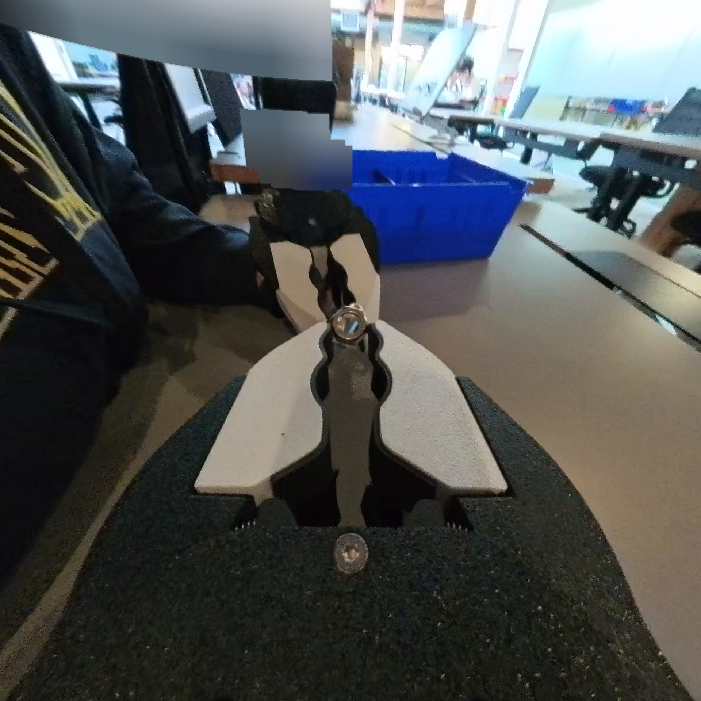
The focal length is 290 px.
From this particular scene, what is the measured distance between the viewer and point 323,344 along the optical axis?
11.2 centimetres

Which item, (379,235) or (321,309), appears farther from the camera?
(379,235)

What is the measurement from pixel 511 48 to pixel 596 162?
3.98m

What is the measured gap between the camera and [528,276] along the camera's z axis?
1.304 ft

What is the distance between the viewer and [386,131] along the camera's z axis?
114.5 cm

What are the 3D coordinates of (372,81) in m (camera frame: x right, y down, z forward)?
(0.370, -4.442, 4.852)

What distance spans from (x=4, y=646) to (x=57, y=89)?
1.159 feet

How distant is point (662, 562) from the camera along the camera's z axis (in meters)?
0.16

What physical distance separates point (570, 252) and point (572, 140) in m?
2.12

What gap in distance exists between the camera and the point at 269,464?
6.6 cm

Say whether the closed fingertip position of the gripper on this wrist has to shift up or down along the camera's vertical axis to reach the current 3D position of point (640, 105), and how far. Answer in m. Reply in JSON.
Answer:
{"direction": "up", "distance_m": 2.879}

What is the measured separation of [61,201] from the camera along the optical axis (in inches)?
6.91

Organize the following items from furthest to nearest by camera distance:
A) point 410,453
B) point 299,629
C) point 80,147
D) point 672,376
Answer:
point 672,376 → point 80,147 → point 410,453 → point 299,629

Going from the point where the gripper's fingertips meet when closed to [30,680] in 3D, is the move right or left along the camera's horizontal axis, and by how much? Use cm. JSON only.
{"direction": "left", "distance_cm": 4.2}

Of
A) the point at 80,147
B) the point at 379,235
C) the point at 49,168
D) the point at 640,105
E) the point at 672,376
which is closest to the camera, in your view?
the point at 49,168

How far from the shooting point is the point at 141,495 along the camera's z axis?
60mm

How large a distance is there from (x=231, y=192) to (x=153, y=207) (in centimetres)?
35.0

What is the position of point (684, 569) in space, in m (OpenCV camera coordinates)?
(0.178, 0.117, 0.156)

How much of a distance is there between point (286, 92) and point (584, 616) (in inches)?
9.05

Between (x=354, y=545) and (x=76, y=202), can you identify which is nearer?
(x=354, y=545)

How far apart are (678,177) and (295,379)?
2.19 meters

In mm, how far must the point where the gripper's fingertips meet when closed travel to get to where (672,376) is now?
321

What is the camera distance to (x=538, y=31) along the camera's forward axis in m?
4.33

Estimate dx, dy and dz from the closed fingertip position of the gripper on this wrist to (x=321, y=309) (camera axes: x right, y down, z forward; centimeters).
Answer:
(-1.8, -1.5, 4.1)

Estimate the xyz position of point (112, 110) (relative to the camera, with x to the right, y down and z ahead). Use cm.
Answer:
(-269.3, -271.0, 332.5)

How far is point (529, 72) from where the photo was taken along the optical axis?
15.512 ft

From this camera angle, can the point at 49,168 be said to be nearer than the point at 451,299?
Yes
